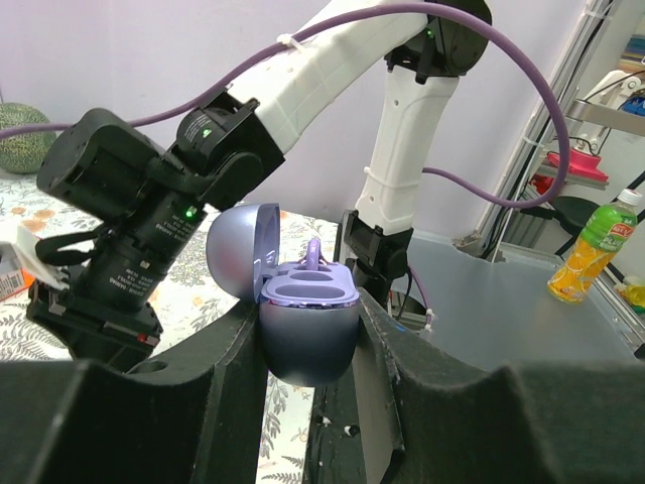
Q: Distance from the surface at (272, 220) to the surface at (442, 143)? Report lengths in m.
A: 0.720 m
Q: The surface at (442, 143) nearer to the lens than the surface at (272, 220)?
A: No
Q: What's the camera depth reading for the surface at (189, 164)? Report lengths in m.
A: It's 0.312 m away.
Q: Which of the surface at (169, 195) and the surface at (578, 266) is the camera farther from?
A: The surface at (578, 266) is farther.
